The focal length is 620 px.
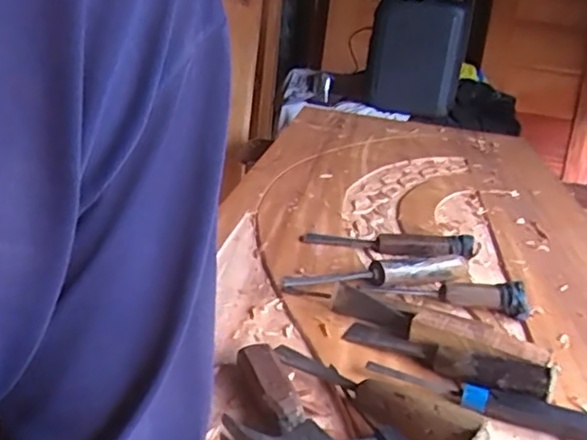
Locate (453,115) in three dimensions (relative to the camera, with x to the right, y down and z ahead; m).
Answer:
(0.443, -0.291, 1.708)

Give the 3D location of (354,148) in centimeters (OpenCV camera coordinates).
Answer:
(12.4, -14.4, 125.0)

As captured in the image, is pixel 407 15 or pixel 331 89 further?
pixel 331 89

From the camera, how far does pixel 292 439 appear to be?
43.5cm

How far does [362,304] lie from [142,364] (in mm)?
396

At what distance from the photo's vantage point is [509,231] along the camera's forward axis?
93.0 centimetres

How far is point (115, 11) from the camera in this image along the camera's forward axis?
19.8 centimetres

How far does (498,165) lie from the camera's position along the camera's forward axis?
49.35 inches

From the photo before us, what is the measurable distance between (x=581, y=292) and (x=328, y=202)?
37.9 centimetres

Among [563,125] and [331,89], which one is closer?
[331,89]

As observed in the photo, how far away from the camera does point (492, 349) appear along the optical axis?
561 mm

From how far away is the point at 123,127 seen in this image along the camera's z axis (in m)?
0.211

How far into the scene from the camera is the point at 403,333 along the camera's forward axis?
606 mm

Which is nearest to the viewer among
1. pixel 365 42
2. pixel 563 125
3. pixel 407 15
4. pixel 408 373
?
pixel 408 373

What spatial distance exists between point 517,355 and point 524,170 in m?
0.750

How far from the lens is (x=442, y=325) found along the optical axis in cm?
59.7

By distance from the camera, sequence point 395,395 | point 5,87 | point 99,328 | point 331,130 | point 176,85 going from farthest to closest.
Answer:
point 331,130 → point 395,395 → point 99,328 → point 176,85 → point 5,87

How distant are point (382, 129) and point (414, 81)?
25.6cm

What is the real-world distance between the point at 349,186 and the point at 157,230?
0.833 m

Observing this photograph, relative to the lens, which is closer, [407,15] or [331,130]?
[331,130]

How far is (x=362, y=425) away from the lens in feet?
1.609

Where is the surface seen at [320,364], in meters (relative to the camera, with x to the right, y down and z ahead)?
(0.024, 0.130, 0.557)

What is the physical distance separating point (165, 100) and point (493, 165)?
1112 millimetres
